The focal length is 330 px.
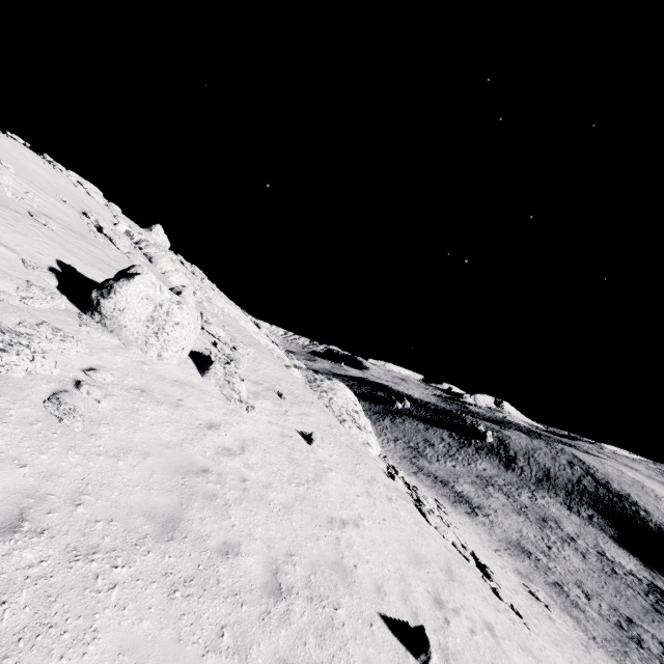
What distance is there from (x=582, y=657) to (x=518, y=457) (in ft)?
211

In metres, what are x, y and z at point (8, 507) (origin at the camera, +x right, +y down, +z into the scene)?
(-4.25, 2.31, 4.36)

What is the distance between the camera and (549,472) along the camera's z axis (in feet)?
235

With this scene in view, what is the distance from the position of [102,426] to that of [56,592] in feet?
11.0

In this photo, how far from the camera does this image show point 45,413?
602 centimetres

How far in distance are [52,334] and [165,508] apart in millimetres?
5001

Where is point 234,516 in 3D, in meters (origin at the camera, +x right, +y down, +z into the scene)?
(-2.06, 3.91, 7.05)

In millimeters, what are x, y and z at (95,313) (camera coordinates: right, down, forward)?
(-7087, -545, 9969)

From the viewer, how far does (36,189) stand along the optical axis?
55.9 feet

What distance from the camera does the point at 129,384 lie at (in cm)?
866

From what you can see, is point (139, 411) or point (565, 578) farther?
point (565, 578)

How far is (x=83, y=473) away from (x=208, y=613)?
3.01 metres

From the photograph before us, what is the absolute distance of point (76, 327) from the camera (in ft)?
29.9

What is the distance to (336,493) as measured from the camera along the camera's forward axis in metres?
11.5

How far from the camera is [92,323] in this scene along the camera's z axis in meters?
9.77

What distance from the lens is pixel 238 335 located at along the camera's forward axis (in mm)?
22875

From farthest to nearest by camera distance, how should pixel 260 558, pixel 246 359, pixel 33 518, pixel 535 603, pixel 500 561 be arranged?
pixel 500 561, pixel 535 603, pixel 246 359, pixel 260 558, pixel 33 518

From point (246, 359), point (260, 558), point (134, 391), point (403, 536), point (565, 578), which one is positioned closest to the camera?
point (260, 558)

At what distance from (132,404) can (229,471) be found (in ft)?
9.48

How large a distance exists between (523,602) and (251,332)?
2622 centimetres

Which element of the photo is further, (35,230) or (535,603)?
(535,603)

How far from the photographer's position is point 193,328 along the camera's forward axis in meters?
13.0

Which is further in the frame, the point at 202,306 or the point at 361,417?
the point at 361,417
